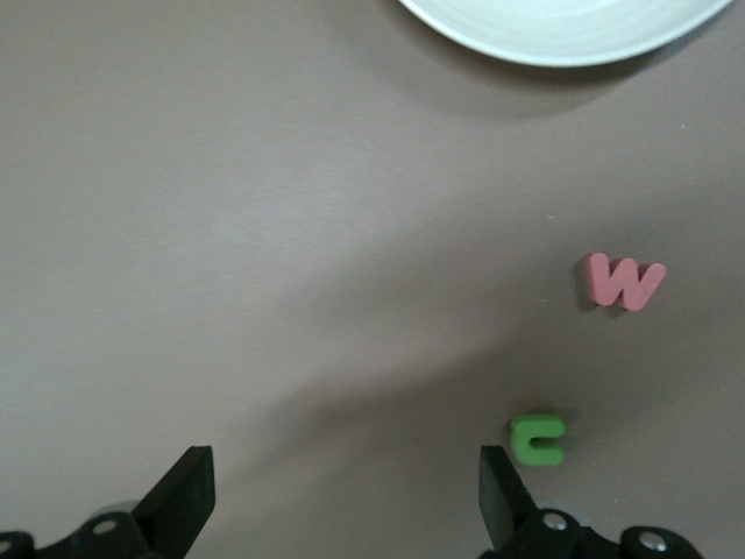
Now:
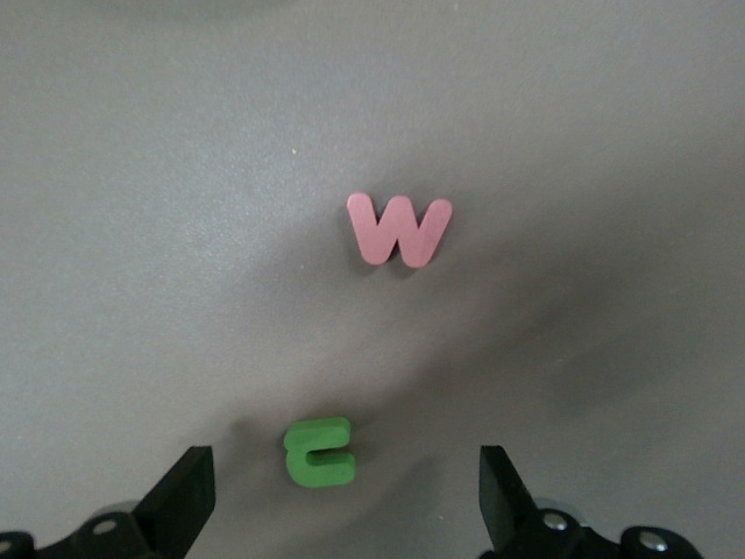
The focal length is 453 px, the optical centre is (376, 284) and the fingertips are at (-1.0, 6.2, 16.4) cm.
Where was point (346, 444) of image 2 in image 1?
[559, 435]
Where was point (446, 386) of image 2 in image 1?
[636, 399]
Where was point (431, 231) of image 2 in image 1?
[647, 285]
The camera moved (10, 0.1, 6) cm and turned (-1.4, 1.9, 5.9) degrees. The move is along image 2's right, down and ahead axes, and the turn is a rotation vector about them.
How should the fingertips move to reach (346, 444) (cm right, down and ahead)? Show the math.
Match in image 1: (559, 435)
Lens distortion: small
Corrected for the turn = (559, 435) rotated by (1.4, -1.9, -5.9) degrees = (554, 403)
Shift in x = 554 - 346 = 208 px
Pixels from centre = 554 - 376 = 178 px
Depth = (focal length · move right - pixels from centre · move ahead) / shift = (453 · 10 - 178 · 6) / 208 = (4530 - 1068) / 208 = 3462 / 208 = 16.6 cm
Right of the camera = (x - centre x) · depth / focal length = (346 - 376) · 16.6 / 453 = -1.1 cm
Down from the camera = (y - centre y) · depth / focal length = (444 - 284) · 16.6 / 453 = 5.9 cm
From the fingertips = (right, down, depth) - fingertips = (-1.1, 5.9, 16.6) - (-1.0, 6.2, 16.4) = (-0.1, -0.3, 0.2) cm
Between the fingers? yes
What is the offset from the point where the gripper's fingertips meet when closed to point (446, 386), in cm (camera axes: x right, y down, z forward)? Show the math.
Match in image 1: (636, 399)
Lens distortion: small
Corrected for the turn = (636, 399) rotated by (1.4, -1.9, -5.9) degrees = (625, 359)
Shift in x = 625 - 446 = 179 px
Pixels from centre = 625 - 376 = 249 px
Depth = (focal length · move right - pixels from centre · move ahead) / shift = (453 · 10 - 249 · 6) / 179 = (4530 - 1494) / 179 = 3036 / 179 = 17.0 cm
Right of the camera = (x - centre x) · depth / focal length = (446 - 376) · 17.0 / 453 = 2.6 cm
Down from the camera = (y - centre y) · depth / focal length = (386 - 284) · 17.0 / 453 = 3.8 cm
From the fingertips = (right, down, depth) - fingertips = (2.6, 3.8, 17.0) - (-1.0, 6.2, 16.4) = (3.6, -2.4, 0.6) cm
Between the fingers? no
